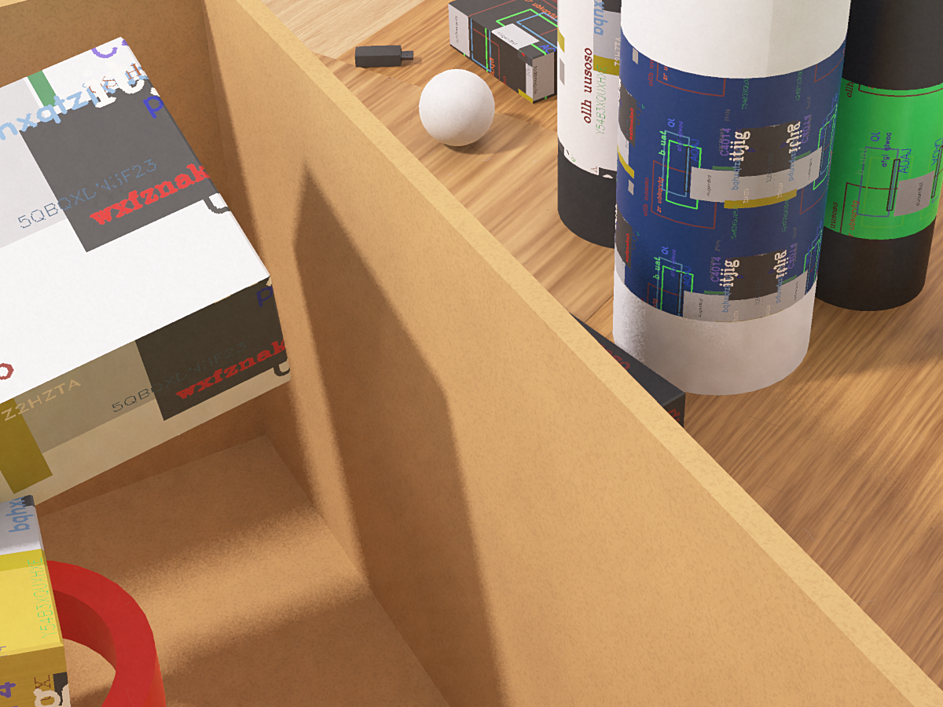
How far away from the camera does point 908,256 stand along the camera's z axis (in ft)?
2.44

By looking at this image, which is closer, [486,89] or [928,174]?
[928,174]

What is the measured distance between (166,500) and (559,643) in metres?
0.25

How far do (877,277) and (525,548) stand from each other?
34.0cm

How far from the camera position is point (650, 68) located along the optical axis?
2.083ft

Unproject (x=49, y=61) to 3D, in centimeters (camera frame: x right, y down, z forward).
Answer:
(-14.2, -9.8, 55.9)

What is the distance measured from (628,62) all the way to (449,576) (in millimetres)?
228

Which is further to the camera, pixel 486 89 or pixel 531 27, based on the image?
pixel 531 27

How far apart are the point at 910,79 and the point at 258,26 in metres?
0.29

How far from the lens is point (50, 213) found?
459mm

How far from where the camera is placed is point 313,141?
51.4 cm

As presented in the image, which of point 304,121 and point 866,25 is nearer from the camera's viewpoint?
point 304,121

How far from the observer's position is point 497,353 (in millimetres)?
435

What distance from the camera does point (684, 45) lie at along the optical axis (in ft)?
2.03

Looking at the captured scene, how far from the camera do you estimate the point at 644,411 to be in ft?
1.23

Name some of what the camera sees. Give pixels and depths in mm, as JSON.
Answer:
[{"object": "plug", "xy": [381, 56], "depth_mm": 944}]

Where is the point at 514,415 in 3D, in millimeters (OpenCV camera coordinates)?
(11, 17, 439)

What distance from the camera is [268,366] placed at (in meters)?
0.48
